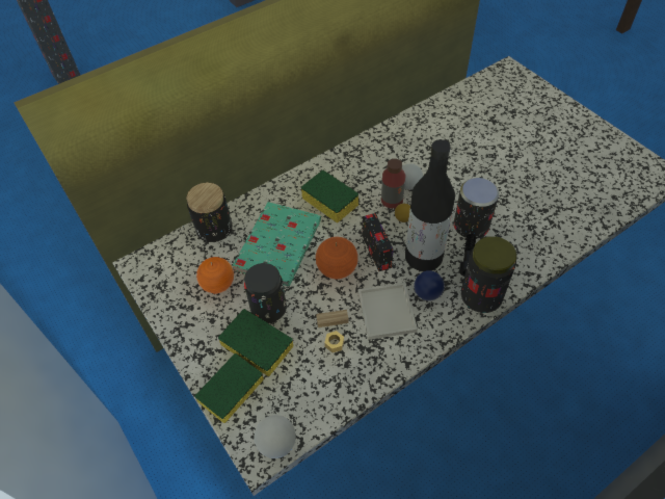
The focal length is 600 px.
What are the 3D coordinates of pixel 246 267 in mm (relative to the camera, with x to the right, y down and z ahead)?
(-169, 36, 1190)

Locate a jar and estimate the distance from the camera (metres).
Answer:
[209,212], 1.177 metres

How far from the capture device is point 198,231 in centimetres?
122.4

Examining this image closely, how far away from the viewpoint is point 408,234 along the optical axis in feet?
3.748

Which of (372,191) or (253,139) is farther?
(253,139)

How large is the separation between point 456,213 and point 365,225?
188 millimetres

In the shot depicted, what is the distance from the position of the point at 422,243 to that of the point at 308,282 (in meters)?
0.236

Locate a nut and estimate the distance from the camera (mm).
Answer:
(336, 346), 1080 mm

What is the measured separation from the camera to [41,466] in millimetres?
688

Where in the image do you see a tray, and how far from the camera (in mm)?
(387,311), 1136 mm

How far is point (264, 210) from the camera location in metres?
1.277

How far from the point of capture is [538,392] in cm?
167.4

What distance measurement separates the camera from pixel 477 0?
1.592 metres

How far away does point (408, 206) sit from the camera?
124.3 cm

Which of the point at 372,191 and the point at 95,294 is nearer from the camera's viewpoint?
the point at 372,191

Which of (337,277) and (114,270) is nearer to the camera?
(337,277)

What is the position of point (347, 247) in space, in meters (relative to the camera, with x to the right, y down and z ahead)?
(0.028, -0.003, 1.142)

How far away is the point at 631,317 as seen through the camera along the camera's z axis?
180.6 centimetres

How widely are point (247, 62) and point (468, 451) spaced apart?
111.0cm

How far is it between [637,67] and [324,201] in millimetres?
1905

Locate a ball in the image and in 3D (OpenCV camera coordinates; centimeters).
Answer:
(411, 175), at (16.8, -15.7, 127.7)
